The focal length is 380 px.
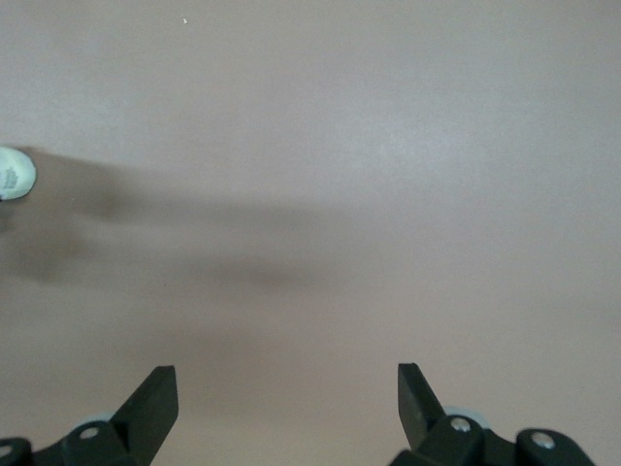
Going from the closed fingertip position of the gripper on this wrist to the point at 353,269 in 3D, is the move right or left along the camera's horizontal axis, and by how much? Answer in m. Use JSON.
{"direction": "right", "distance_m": 0.068}

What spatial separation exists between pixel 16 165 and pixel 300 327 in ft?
1.457

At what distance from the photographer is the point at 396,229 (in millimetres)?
516

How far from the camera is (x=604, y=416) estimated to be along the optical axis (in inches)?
21.17

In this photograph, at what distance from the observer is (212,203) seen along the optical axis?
0.528 m

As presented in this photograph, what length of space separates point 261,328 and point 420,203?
28.9 cm

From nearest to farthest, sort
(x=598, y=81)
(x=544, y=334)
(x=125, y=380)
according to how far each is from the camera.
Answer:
(x=598, y=81), (x=544, y=334), (x=125, y=380)

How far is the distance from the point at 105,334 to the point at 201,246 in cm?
21.1

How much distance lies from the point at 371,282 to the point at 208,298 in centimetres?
23.8

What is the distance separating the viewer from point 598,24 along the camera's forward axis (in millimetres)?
458

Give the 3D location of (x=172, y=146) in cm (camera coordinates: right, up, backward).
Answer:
(-19.5, 12.3, -51.9)

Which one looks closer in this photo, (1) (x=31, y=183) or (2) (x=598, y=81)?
(2) (x=598, y=81)

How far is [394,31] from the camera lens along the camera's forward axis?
0.477 m

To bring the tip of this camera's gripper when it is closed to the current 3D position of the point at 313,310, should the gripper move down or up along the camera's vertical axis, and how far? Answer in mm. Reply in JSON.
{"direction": "down", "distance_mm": 49}

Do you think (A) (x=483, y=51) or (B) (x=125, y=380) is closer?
(A) (x=483, y=51)

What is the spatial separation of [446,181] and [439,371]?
0.274 m

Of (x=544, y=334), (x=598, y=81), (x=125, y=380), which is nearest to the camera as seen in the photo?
(x=598, y=81)

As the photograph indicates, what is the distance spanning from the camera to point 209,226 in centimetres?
53.4

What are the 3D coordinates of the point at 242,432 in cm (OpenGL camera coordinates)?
(-11.0, -30.8, -58.1)

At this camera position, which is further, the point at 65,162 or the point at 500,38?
the point at 65,162

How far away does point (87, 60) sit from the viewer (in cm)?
50.9

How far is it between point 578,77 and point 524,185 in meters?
0.147

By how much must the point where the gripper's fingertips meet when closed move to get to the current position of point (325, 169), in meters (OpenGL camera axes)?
(0.028, 0.148, -0.346)

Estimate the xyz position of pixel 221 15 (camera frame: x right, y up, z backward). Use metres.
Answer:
(-0.119, 0.288, -0.488)

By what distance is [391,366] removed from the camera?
54.8cm

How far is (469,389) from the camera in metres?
0.546

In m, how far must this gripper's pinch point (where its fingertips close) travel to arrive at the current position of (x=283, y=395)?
0.444
